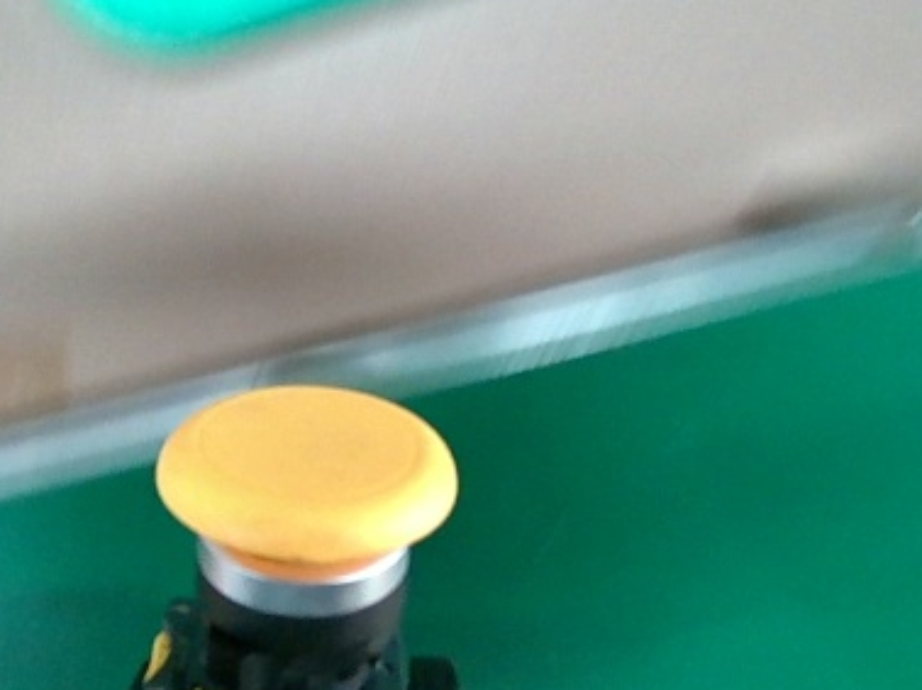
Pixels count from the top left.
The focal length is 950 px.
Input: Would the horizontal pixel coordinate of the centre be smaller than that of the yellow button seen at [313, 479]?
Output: No.
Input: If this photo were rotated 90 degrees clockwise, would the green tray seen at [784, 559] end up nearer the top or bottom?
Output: Bottom.
